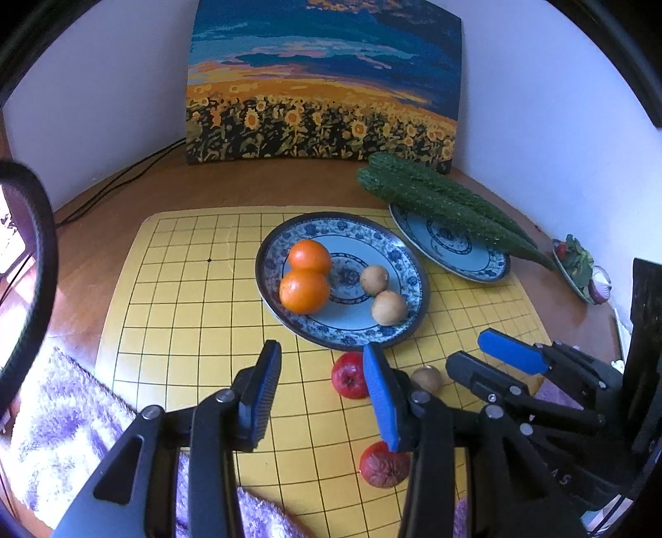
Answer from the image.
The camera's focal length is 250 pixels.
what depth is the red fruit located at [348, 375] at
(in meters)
0.140 m
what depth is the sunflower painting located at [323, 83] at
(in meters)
0.304 m
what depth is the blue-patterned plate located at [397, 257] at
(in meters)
0.238 m
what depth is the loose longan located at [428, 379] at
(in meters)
0.150 m
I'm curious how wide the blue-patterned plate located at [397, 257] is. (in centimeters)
14.6 cm
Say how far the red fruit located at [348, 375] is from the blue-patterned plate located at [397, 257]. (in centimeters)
13.8 cm
